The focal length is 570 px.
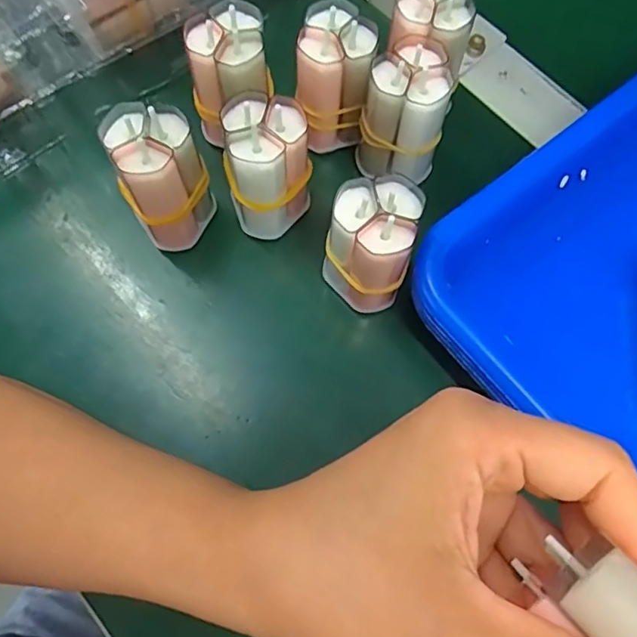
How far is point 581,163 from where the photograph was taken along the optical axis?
0.26m

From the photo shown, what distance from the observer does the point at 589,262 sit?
26.4 cm

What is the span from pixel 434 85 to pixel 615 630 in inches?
7.78

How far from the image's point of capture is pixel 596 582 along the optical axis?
138 millimetres

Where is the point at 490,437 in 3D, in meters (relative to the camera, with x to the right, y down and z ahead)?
(0.043, 0.030, 0.144)

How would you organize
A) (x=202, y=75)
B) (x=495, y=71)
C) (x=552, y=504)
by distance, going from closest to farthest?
(x=552, y=504) → (x=202, y=75) → (x=495, y=71)

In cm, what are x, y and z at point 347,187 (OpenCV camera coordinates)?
(1.1, -4.9, 21.5)

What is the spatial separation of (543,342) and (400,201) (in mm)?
94

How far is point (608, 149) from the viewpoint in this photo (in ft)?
0.88

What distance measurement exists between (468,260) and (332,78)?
0.10 m

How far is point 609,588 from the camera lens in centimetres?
13.7

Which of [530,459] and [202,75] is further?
[202,75]

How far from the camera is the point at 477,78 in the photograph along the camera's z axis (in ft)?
1.00

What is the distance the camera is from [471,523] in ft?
0.47

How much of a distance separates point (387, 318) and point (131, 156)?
13.2cm

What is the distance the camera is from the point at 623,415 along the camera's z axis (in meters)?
0.25

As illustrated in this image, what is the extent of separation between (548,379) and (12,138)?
0.28m

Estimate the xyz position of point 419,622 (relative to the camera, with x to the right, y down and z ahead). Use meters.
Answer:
(0.023, 0.068, 0.129)

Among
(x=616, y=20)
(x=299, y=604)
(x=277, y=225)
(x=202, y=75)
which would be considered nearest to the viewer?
(x=299, y=604)

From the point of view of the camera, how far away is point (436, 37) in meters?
0.24

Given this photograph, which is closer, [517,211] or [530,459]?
[530,459]

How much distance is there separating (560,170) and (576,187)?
14 mm

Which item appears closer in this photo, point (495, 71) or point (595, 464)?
point (595, 464)
